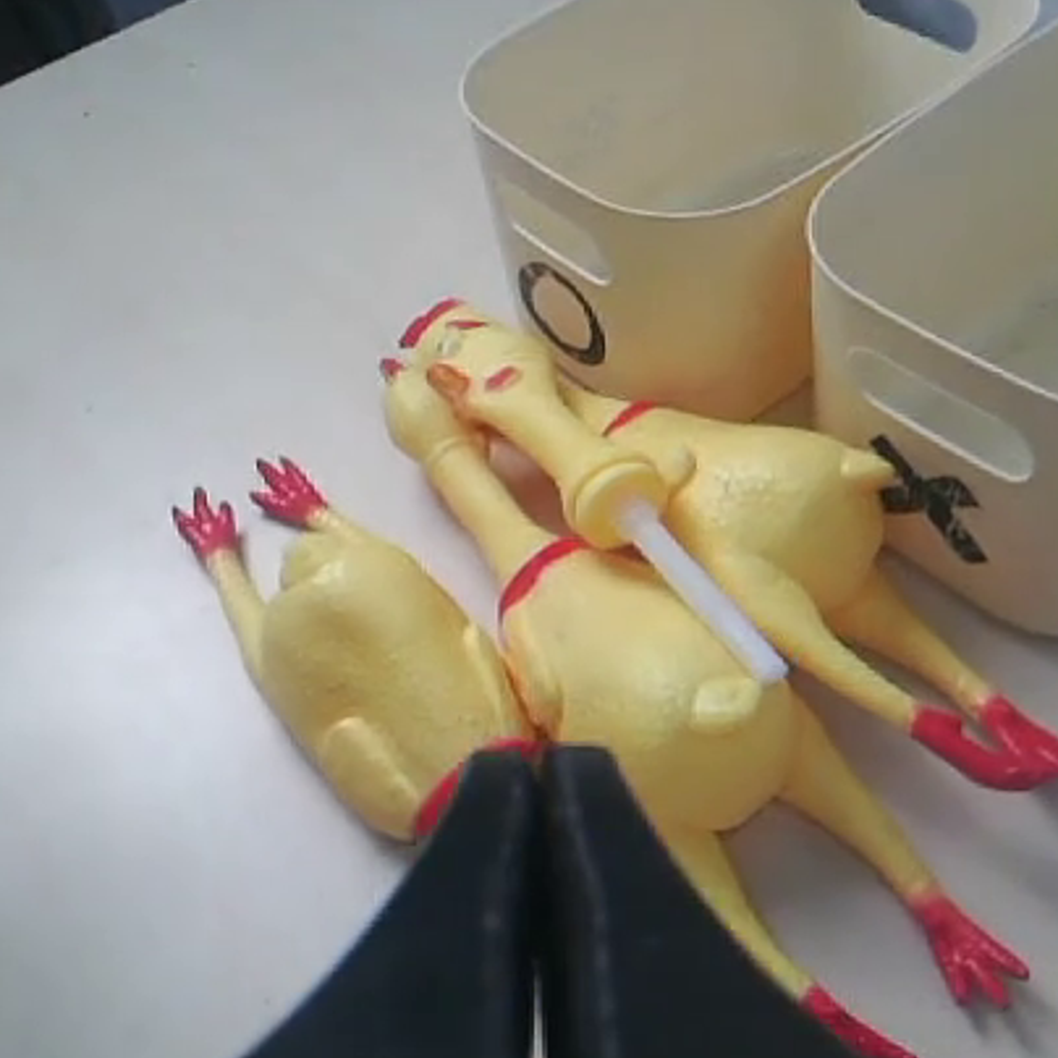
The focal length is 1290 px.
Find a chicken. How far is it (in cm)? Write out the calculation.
Pixel: (365, 656)
Opposite edges: (269, 701), (419, 566)
Size in pixels = √((419 − 269)² + (701 − 566)²) = 202 px
Physical size ≈ 7.9 cm
Distance = focal length × physical size / size in pixels = 1290 × 7.9 / 202 = 50.5 cm
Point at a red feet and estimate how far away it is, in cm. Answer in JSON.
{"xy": [975, 965], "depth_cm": 43.3}
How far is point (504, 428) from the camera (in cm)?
55.0
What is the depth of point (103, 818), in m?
0.53
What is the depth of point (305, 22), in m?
0.93
